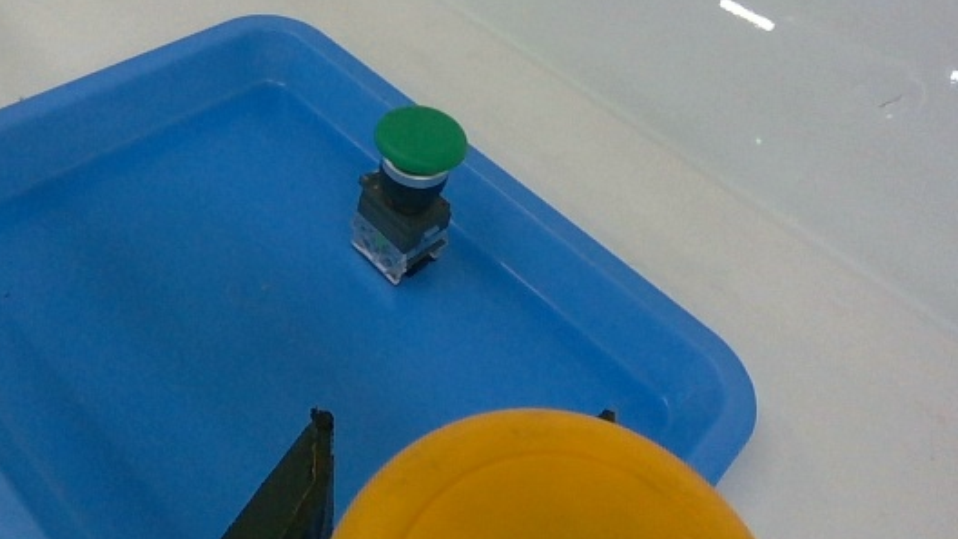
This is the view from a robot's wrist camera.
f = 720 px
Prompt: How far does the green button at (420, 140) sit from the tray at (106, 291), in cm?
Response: roughly 15.0 cm

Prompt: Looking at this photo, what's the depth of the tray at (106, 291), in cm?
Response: Somewhere near 31.4 cm.

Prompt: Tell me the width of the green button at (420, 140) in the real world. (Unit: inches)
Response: I'd put it at 1.5 in.

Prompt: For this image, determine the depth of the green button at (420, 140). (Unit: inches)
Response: About 11.5 in from the camera.

